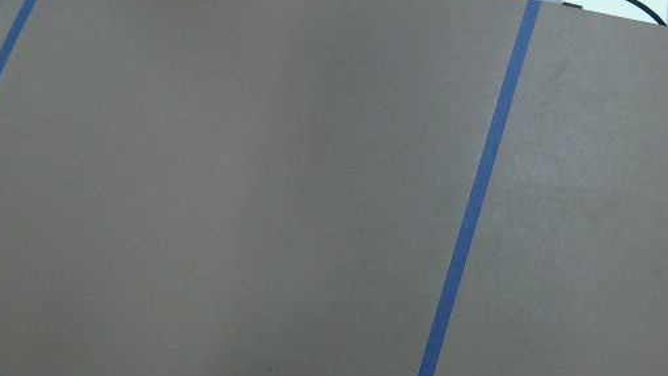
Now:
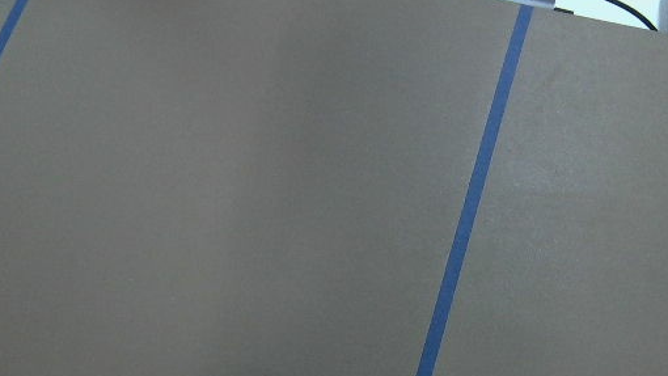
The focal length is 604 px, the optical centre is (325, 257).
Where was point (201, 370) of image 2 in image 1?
[207, 360]
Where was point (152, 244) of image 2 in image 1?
[160, 235]
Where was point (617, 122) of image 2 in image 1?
[624, 117]
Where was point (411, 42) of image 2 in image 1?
[419, 36]
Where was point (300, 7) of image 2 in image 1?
[308, 1]
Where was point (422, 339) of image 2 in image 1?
[426, 332]
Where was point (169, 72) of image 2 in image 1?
[178, 66]
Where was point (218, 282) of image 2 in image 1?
[224, 273]
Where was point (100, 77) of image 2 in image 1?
[109, 71]
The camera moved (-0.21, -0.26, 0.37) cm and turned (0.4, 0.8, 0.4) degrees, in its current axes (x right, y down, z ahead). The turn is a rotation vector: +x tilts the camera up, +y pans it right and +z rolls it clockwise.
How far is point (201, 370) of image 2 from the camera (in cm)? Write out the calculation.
In image 1: (207, 360)
Lens distortion: small
Without the rotation = (207, 360) rotated by (-0.4, -0.8, -0.4) degrees = (199, 365)
Parallax in y = 365 - 370 = -5 px, too small to triangulate
Depth by eye ≈ 41.6 cm
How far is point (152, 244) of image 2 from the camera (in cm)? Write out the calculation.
In image 1: (160, 235)
Lens distortion: small
Without the rotation = (160, 235) rotated by (-0.4, -0.8, -0.4) degrees = (151, 240)
Parallax in y = 240 - 244 = -4 px, too small to triangulate
Depth by eye ≈ 44.2 cm
